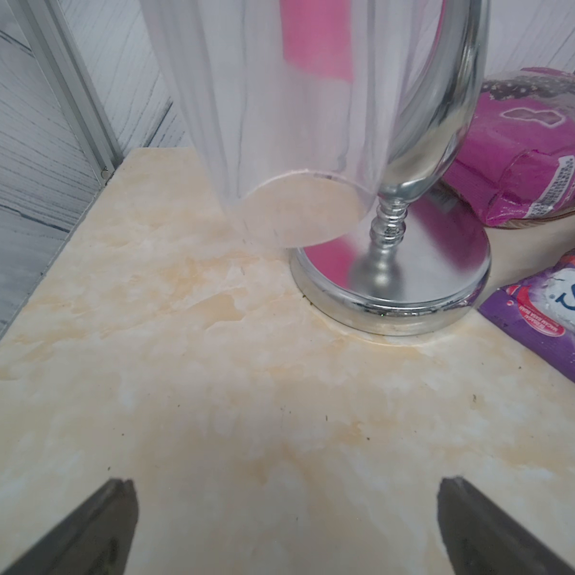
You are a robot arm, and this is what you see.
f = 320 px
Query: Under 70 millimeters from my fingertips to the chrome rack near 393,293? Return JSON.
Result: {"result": false}
